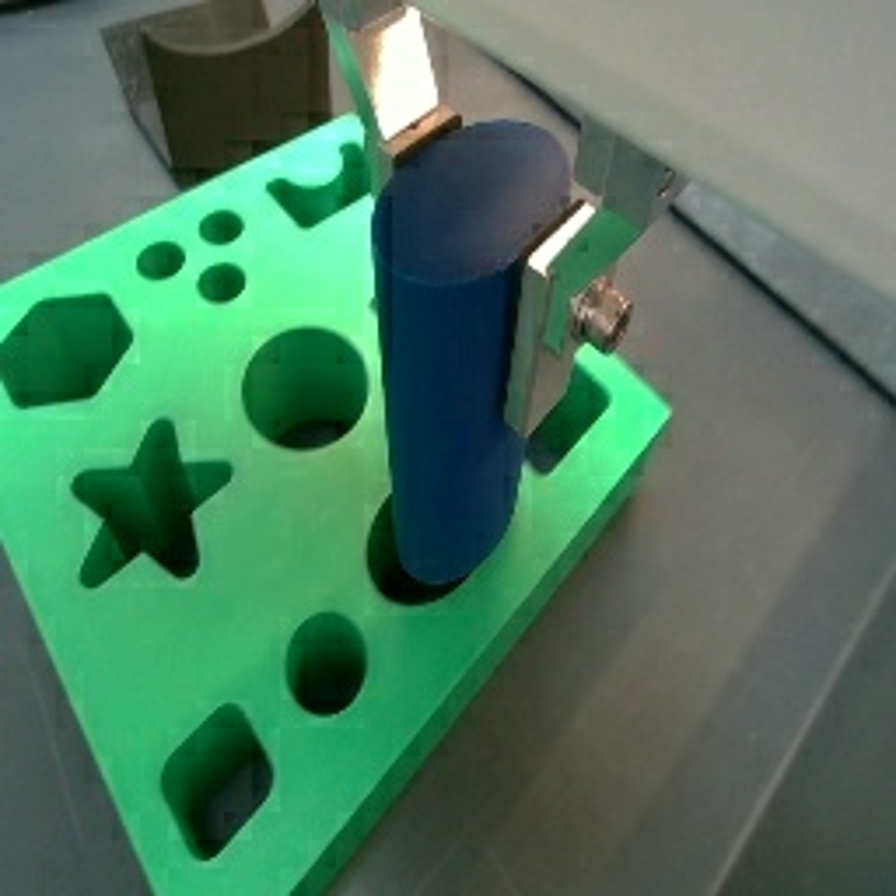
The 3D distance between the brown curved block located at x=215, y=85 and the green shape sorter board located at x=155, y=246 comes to 13 cm.
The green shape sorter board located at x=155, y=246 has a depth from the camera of 26 cm.
